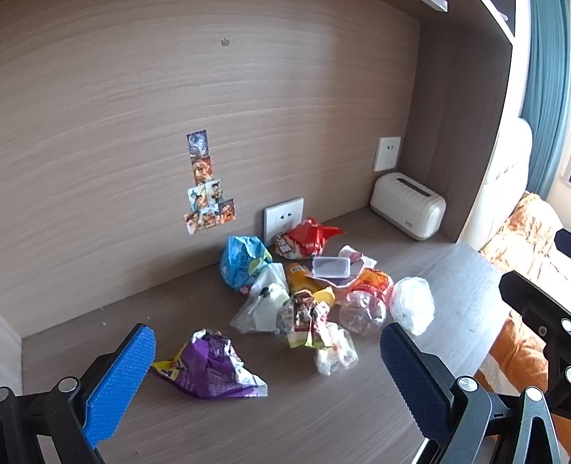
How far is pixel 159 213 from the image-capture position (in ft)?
1.215

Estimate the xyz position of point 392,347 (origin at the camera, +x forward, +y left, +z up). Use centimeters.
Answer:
(9.5, -4.2, -4.4)

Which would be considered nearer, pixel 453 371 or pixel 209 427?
pixel 209 427

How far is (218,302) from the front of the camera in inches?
16.41

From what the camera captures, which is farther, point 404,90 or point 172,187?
point 404,90

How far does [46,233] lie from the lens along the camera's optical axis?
268 millimetres

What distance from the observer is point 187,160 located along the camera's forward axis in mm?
356

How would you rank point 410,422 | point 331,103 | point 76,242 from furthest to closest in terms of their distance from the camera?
point 331,103
point 76,242
point 410,422

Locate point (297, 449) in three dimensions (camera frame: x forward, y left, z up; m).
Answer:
(0.245, -0.019, -0.247)

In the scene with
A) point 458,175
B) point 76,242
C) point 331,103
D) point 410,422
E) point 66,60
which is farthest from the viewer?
point 458,175

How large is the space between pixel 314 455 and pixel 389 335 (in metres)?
0.255

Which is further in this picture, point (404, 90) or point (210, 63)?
point (404, 90)

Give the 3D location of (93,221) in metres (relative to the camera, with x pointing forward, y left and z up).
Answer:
(0.309, 0.258, 0.019)

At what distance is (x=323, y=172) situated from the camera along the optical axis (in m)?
0.527

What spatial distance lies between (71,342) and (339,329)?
0.413 m

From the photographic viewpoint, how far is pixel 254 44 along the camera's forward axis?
31.4cm

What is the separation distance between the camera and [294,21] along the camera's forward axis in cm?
32.2

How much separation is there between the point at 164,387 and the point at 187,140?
0.329 metres

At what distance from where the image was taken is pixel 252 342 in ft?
1.193

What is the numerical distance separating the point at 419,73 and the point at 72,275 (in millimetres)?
799

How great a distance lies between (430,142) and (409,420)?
0.576m

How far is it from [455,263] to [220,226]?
0.500 metres

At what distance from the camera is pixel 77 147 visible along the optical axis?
25.0 centimetres
